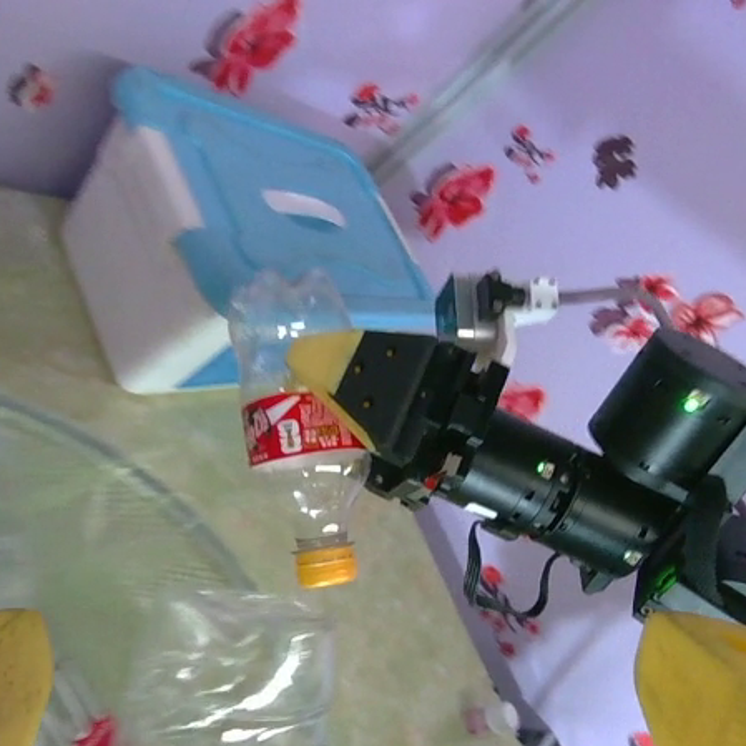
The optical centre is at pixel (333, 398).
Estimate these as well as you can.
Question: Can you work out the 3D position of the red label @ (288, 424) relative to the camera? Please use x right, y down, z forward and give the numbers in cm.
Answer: -2.2, 1.3, 31.3

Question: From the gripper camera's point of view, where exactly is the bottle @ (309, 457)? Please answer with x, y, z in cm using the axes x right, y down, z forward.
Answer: -1.2, 2.8, 31.2

